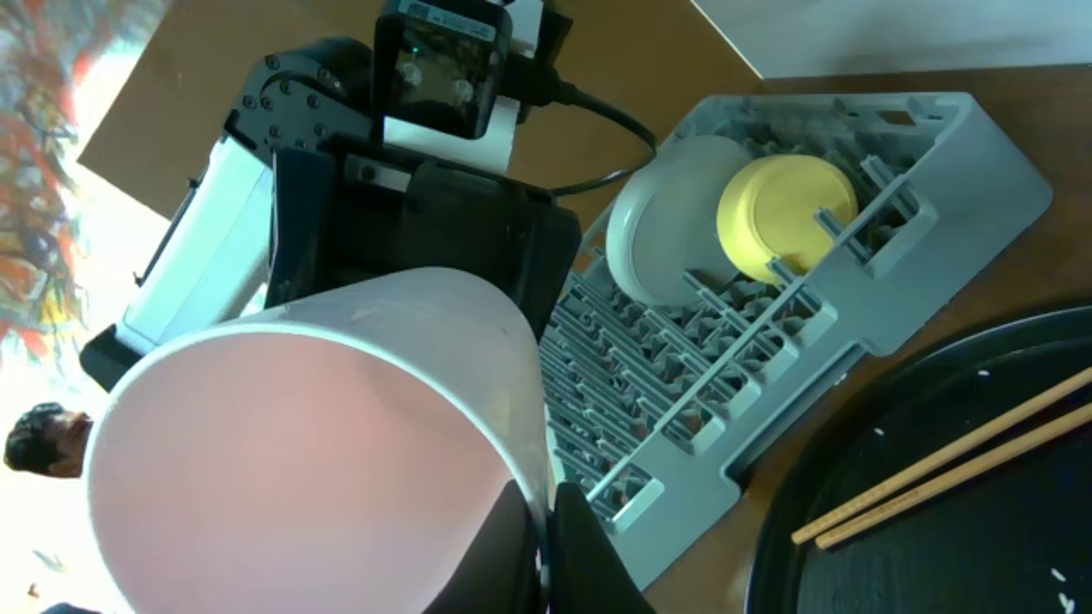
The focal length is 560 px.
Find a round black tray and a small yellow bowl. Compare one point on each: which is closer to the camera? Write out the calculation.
Round black tray: pixel (961, 556), depth ≈ 30.7 cm
Small yellow bowl: pixel (787, 186), depth ≈ 46.1 cm
Comparison: 30.7 < 46.1
Closer to the camera: round black tray
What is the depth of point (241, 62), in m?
0.81
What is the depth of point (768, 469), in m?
0.45
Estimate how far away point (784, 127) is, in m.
0.62
